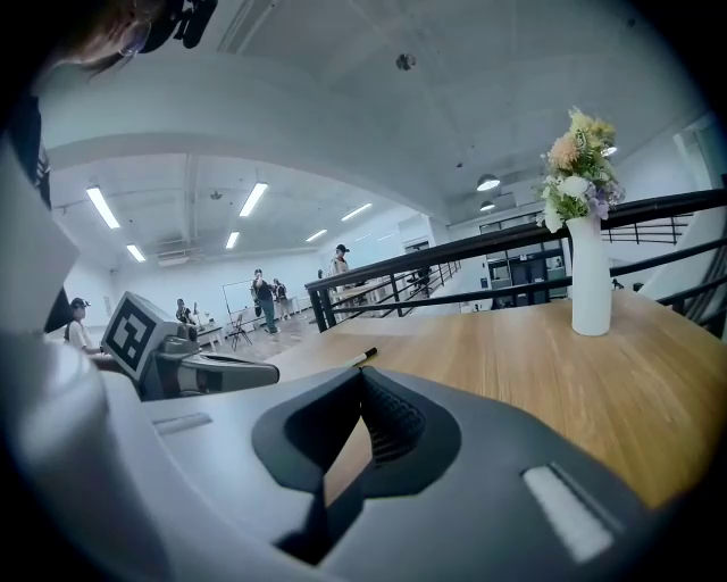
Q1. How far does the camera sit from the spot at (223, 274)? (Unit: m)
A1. Approx. 4.53 m

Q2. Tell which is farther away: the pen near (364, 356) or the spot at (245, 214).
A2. The spot at (245, 214)

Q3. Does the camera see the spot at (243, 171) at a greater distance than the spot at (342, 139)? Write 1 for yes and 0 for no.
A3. 1

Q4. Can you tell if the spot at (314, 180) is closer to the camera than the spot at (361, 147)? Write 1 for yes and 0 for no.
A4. 0

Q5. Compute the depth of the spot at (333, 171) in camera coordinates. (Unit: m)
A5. Approx. 1.71 m

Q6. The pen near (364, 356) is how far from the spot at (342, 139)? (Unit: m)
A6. Approx. 2.35 m

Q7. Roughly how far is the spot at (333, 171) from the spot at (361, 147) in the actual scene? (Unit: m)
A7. Approx. 0.74 m

